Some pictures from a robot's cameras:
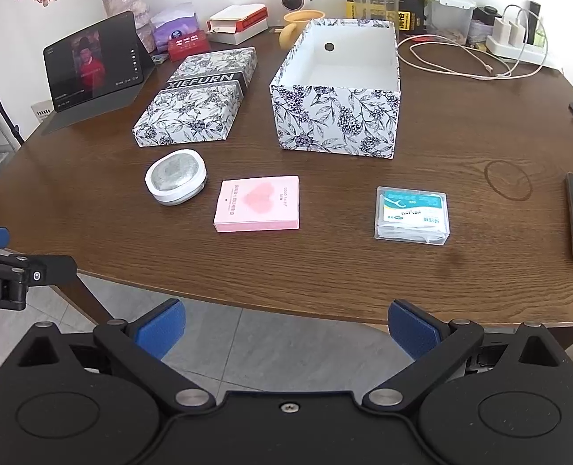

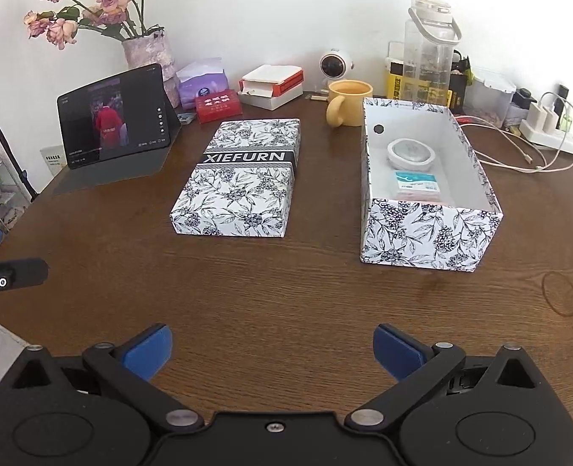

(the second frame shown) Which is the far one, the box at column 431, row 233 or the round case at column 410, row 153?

the round case

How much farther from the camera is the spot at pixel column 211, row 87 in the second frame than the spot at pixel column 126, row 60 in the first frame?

0.108 meters

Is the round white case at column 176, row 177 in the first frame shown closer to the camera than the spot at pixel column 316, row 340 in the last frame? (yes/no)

no

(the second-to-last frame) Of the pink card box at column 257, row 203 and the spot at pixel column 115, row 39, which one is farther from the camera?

the spot at pixel column 115, row 39

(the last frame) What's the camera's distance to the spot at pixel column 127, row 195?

~0.521 meters

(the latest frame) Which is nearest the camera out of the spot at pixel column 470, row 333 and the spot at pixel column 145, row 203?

the spot at pixel column 470, row 333

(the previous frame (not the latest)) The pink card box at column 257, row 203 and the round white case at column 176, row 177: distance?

~0.113 meters

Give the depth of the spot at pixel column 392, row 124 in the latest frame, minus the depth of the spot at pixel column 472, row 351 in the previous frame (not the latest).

0.436 meters

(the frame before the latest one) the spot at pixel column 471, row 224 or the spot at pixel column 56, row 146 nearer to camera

the spot at pixel column 471, row 224

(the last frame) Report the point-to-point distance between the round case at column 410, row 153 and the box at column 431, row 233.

~0.215 meters

